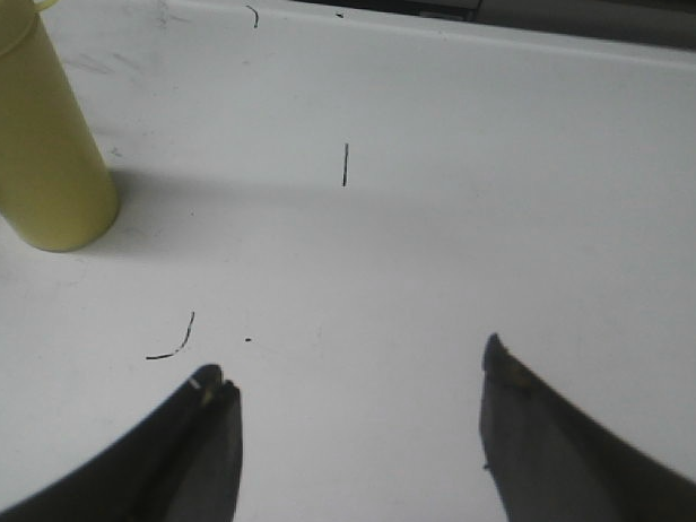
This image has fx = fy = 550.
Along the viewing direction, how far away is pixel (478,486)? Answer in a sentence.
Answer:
Relative to the camera, pixel (478,486) sits at a depth of 30.5 cm.
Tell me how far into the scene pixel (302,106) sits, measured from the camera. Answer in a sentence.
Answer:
Seen from the camera, pixel (302,106) lies at a depth of 42.1 cm.
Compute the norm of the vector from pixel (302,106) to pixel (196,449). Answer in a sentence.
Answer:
Between pixel (302,106) and pixel (196,449), the distance is 36.3 cm.
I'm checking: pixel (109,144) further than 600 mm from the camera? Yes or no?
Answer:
no
